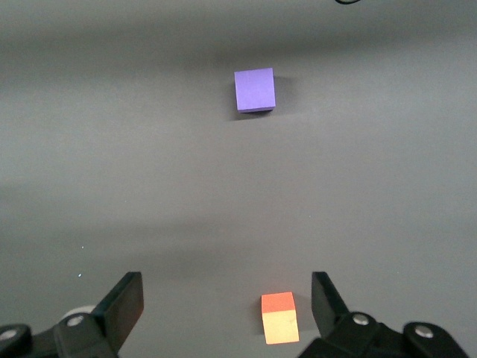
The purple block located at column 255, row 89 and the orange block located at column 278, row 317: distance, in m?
~0.401 meters

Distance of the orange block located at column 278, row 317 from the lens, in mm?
I'd say 521 millimeters.

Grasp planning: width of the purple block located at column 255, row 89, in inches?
I'd put it at 2.5 inches.

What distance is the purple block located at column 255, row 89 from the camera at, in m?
The purple block located at column 255, row 89 sits about 0.464 meters away.

